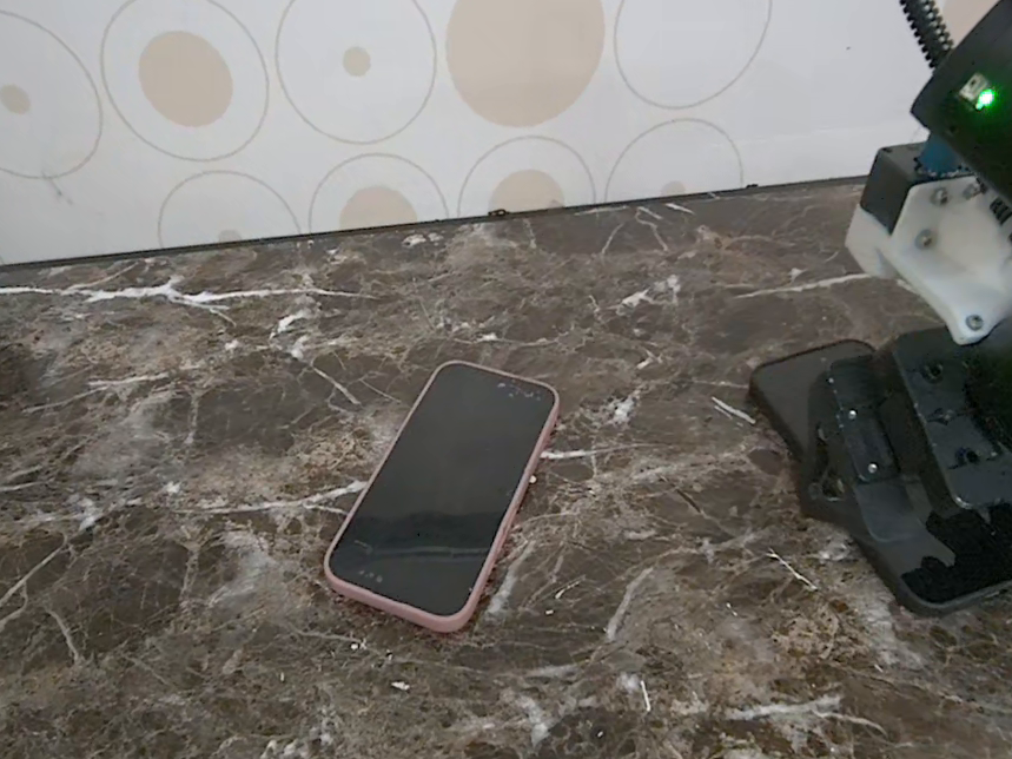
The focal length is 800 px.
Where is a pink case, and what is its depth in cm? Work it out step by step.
Pixel: (444, 494)
Edge pixels: (381, 462), (514, 521)
Apparent size = sqrt((514 - 381)^2 + (521 - 462)^2) = 145 px
True size: about 7.5 cm
Depth = focal length * true size / apparent size = 800 * 7.5 / 145 = 41.4 cm
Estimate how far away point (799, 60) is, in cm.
54.6
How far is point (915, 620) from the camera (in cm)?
34.5
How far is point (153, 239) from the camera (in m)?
0.591
